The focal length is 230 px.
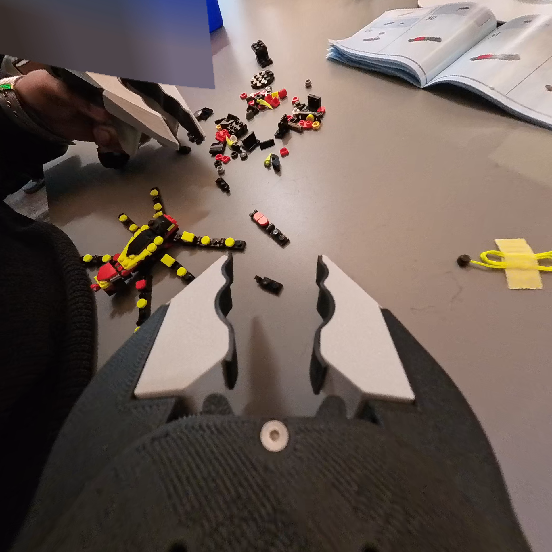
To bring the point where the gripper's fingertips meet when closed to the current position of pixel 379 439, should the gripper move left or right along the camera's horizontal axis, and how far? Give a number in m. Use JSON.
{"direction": "right", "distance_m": 0.022}

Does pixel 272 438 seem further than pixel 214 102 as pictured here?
No

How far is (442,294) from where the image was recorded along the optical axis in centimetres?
14.7

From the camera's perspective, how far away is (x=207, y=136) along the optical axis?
282 millimetres

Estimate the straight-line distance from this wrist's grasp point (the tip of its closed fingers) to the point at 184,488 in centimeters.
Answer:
12.3

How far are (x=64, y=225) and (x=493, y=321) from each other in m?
0.416

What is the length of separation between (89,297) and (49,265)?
5.8 centimetres

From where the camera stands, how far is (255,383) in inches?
6.00

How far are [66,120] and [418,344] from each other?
1.206ft

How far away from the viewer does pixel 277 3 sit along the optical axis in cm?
39.0

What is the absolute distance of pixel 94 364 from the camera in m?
0.189

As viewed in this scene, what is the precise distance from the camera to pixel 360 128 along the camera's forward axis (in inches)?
8.83

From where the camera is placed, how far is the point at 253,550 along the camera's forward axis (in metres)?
0.037

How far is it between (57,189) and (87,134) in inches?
4.30

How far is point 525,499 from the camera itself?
103 millimetres

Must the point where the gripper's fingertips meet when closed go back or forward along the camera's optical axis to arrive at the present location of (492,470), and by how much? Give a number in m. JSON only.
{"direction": "back", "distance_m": 0.104}

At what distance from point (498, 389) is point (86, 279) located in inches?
12.61

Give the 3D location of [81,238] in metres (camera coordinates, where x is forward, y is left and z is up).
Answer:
(0.260, 0.218, 0.042)

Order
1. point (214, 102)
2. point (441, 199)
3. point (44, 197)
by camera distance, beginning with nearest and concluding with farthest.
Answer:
1. point (441, 199)
2. point (214, 102)
3. point (44, 197)

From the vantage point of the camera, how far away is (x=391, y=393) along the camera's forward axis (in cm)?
6.2

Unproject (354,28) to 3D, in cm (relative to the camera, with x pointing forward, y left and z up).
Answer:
(30.0, -10.2, 32.1)

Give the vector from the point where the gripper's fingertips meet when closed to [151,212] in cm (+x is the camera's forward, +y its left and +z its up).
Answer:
(9.7, 13.4, 5.4)

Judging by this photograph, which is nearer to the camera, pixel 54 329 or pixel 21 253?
pixel 54 329

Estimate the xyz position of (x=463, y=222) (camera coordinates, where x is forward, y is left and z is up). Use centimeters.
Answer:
(16.2, -13.1, 3.8)

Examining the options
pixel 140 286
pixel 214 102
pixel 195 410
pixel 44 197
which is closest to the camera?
pixel 195 410

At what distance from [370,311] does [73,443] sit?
0.305ft

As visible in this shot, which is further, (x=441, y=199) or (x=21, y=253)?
(x=21, y=253)
